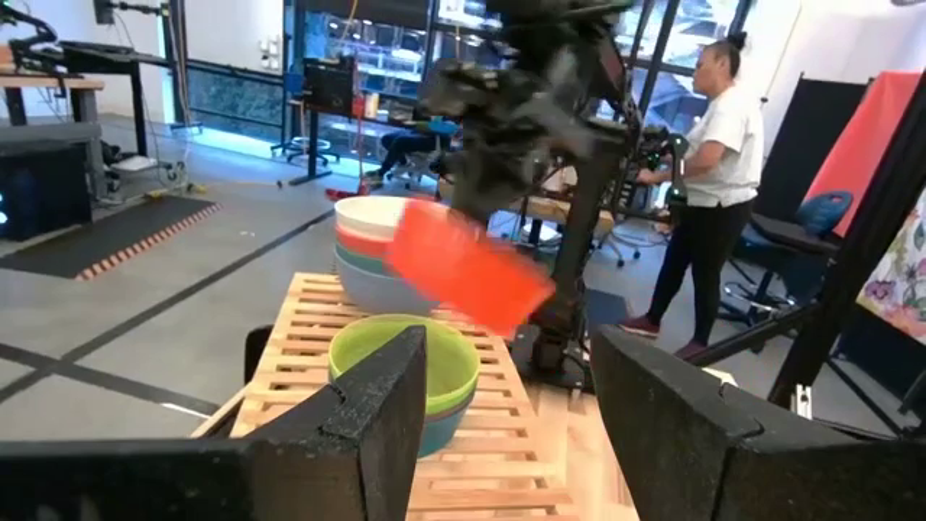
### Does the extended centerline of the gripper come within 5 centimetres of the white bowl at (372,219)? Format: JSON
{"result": false}

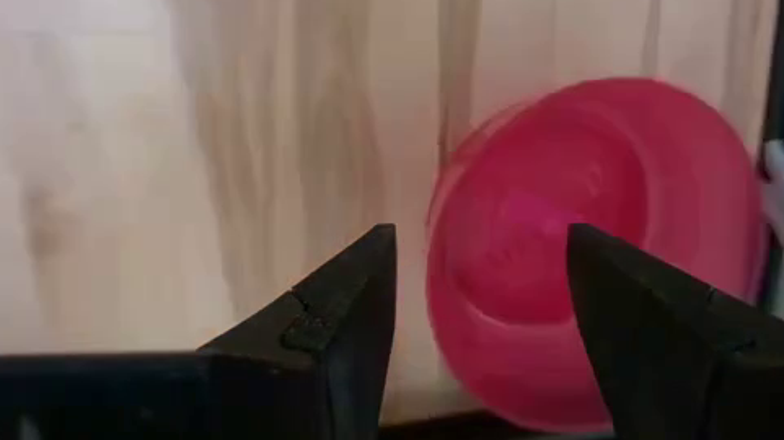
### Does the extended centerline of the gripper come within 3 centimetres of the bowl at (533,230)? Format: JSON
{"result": false}

